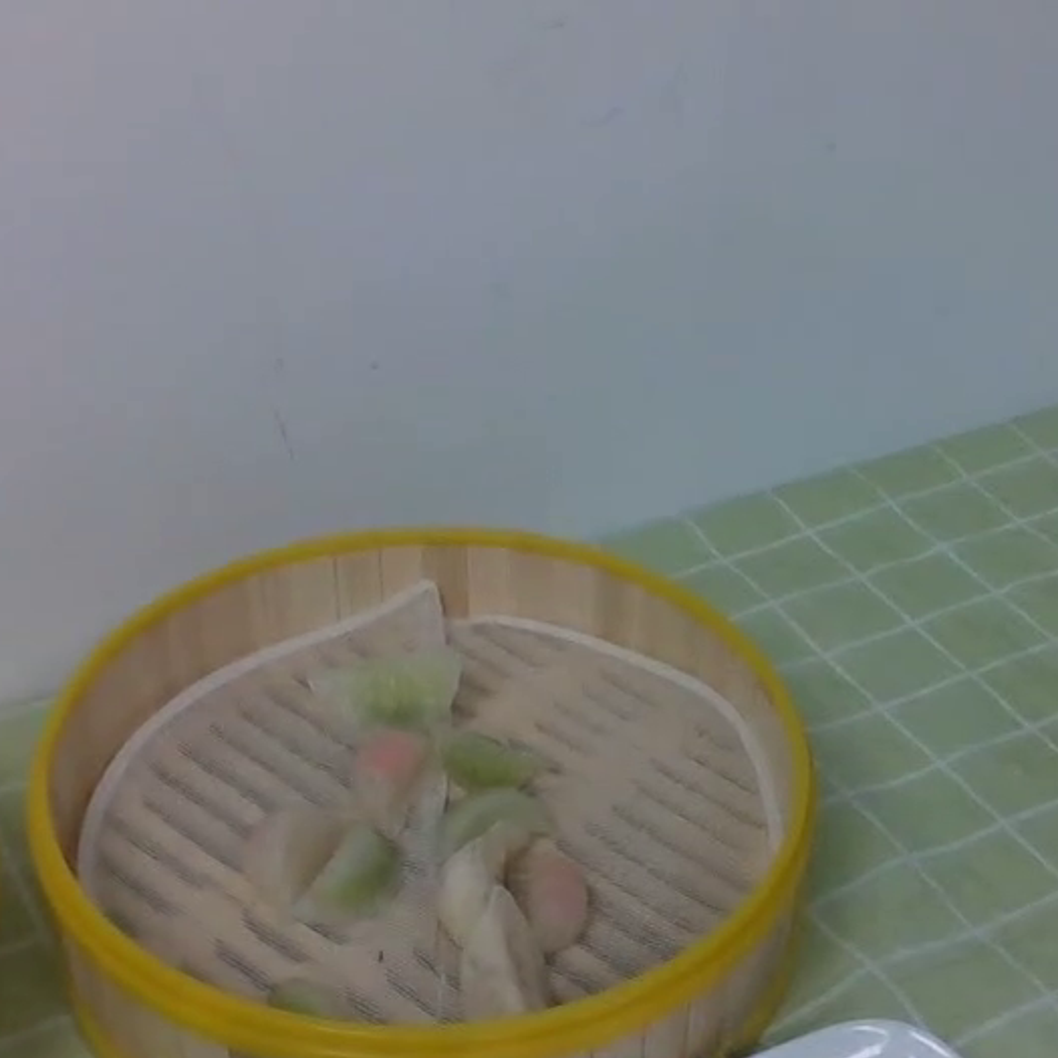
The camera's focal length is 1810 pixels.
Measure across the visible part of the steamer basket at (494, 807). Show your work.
Physical size ≈ 25.8 cm
Edge pixels: (71, 991), (781, 683)
Size in pixels = √((781 - 71)² + (991 - 683)²) = 774 px
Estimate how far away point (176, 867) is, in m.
0.610
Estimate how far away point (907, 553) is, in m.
0.834
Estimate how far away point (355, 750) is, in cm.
64.9
